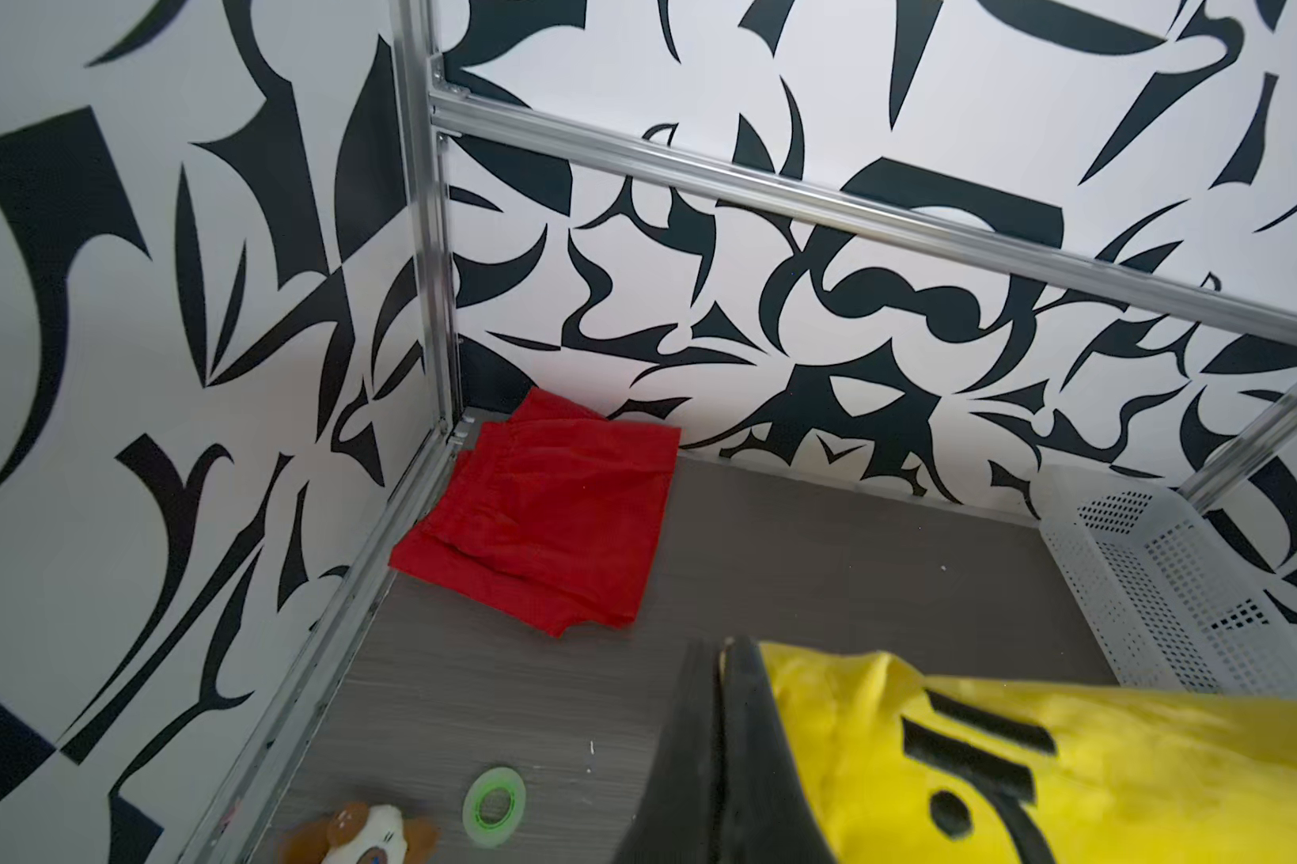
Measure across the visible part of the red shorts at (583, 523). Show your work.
Physical size ≈ 26.2 cm
Edges: (448, 483), (657, 545)
Apparent size = √((657 - 448)² + (545 - 483)²) = 218 px
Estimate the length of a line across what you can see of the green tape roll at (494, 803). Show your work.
Physical size ≈ 5.2 cm
Edges: (463, 805), (525, 809)
Apparent size = √((525 - 463)² + (809 - 805)²) = 62 px
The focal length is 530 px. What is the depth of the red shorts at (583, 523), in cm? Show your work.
Depth = focal length × physical size / apparent size = 530 × 26.2 / 218 = 63.7 cm
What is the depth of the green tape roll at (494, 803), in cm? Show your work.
Depth = focal length × physical size / apparent size = 530 × 5.2 / 62 = 44.5 cm
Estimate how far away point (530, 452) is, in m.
0.69
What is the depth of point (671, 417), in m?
0.83
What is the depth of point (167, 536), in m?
0.37
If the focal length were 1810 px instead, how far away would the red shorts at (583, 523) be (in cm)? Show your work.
Depth = focal length × physical size / apparent size = 1810 × 26.2 / 218 = 217.5 cm
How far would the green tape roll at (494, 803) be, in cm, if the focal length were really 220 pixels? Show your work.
Depth = focal length × physical size / apparent size = 220 × 5.2 / 62 = 18.5 cm
